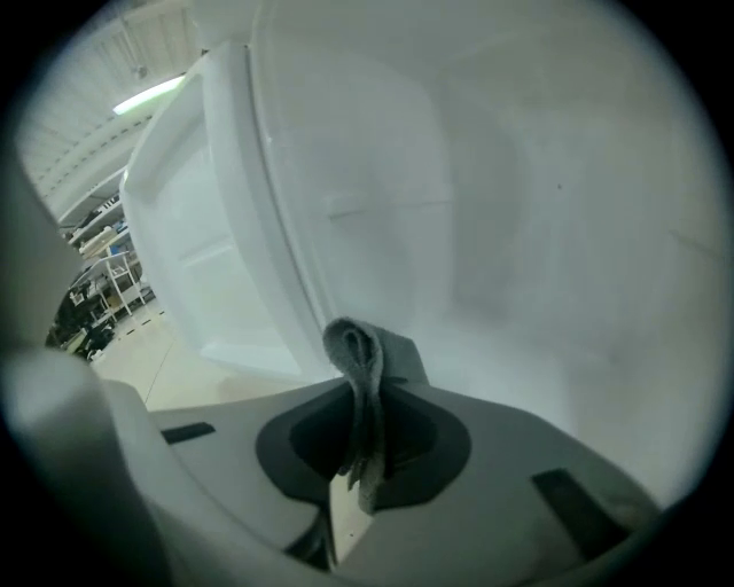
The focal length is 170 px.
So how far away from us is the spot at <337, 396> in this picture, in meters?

The camera is 0.077 m from the spot at <337, 396>.

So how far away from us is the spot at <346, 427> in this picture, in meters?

The camera is 0.081 m from the spot at <346, 427>.

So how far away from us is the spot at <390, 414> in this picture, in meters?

The camera is 0.082 m from the spot at <390, 414>.

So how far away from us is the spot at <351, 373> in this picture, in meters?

The camera is 0.094 m from the spot at <351, 373>.

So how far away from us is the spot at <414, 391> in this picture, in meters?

The camera is 0.078 m from the spot at <414, 391>.

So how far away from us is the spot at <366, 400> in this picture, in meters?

The camera is 0.088 m from the spot at <366, 400>.

